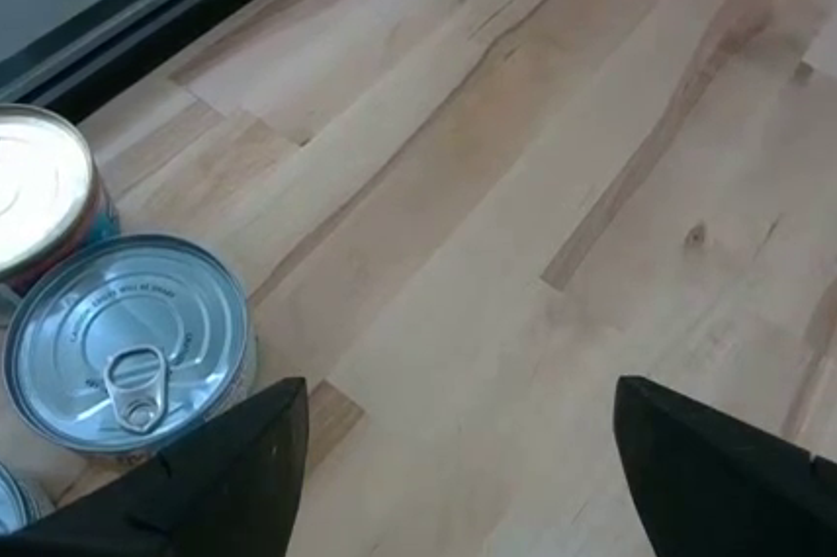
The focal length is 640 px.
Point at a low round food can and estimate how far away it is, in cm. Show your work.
Location: (132, 335)
Edges: (20, 410), (236, 279)
Size in pixels = sqrt((236 - 20)^2 + (410 - 279)^2) = 253 px
True size: about 8.4 cm
Depth = focal length * true size / size in pixels = 640 * 8.4 / 253 = 21.2 cm
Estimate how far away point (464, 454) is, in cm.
24.5
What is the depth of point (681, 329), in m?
0.276
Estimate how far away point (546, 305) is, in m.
0.278
